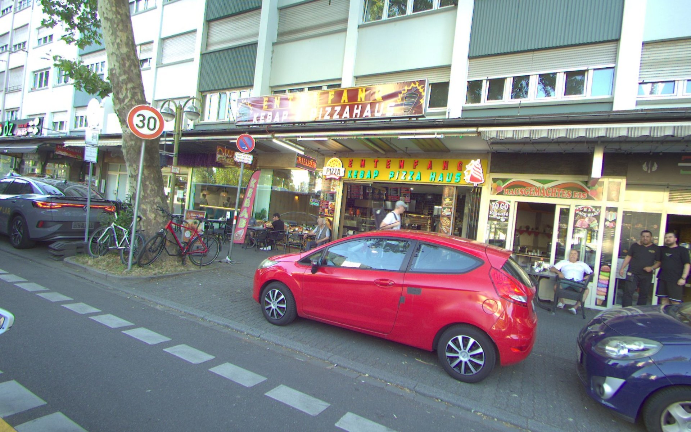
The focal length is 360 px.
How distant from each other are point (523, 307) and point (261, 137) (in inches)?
330

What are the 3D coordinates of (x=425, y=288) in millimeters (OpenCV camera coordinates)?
(869, 662, 3912)

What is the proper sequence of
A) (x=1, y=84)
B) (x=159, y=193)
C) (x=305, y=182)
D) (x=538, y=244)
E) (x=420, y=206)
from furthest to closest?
(x=1, y=84), (x=420, y=206), (x=538, y=244), (x=305, y=182), (x=159, y=193)

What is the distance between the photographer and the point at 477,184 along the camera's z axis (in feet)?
29.9

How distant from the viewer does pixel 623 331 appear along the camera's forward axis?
3.30m

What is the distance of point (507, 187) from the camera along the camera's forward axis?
888 centimetres

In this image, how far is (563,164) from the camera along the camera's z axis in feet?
27.1

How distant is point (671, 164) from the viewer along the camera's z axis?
732 centimetres

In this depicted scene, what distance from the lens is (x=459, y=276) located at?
386 cm

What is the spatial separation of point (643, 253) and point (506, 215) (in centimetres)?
274

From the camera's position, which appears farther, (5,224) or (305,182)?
(305,182)

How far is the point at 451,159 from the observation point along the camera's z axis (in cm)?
955

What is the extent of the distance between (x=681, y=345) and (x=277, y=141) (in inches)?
373

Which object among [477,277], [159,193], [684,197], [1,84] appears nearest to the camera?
[477,277]

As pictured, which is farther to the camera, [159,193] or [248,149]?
[248,149]

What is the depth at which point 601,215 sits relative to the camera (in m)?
7.88

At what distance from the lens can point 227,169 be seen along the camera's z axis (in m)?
14.3

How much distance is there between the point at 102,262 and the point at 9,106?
28.0 m

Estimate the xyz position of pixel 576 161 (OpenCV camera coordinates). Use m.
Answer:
(5.27, -1.43, 8.16)

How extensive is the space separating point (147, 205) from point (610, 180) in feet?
32.3

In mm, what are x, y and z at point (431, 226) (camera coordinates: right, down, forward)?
(3692, 19, 15485)

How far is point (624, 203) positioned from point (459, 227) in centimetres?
735

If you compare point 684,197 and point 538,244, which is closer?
point 684,197
